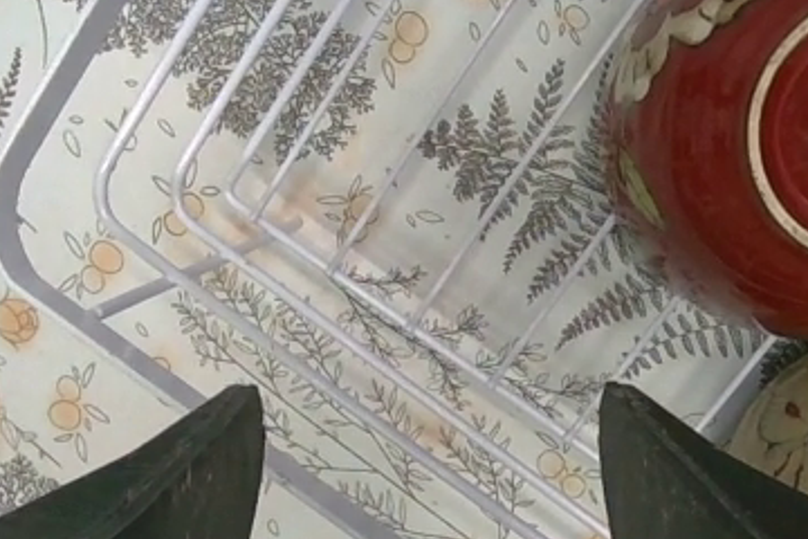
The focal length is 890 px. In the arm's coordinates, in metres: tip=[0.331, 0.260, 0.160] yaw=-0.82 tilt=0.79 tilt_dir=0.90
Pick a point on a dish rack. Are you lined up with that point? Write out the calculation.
Dish rack: pixel (499, 394)
Going straight down, the gripper lands at: (502, 308)
Error right in the picture ≈ -0.001 m
Error up in the picture ≈ -0.029 m
Picture right, in the arm's axes = (cos(yaw), sin(yaw)) = (cos(-0.82), sin(-0.82)) = (0.682, -0.731)
Picture up, in the arm's axes = (-sin(yaw), cos(yaw)) = (0.731, 0.682)
Move = error right · picture right + error up · picture up = -0.001 · (0.682, -0.731) + (-0.029) · (0.731, 0.682) = (-0.022, -0.019) m
Target = tip + move = (0.331, 0.260) + (-0.022, -0.019) = (0.309, 0.241) m
Distance to move = √((-0.022)² + (-0.019)²) = 0.029 m
Lined up (within 0.02 m)? 0.029 ≥ 0.02, so no
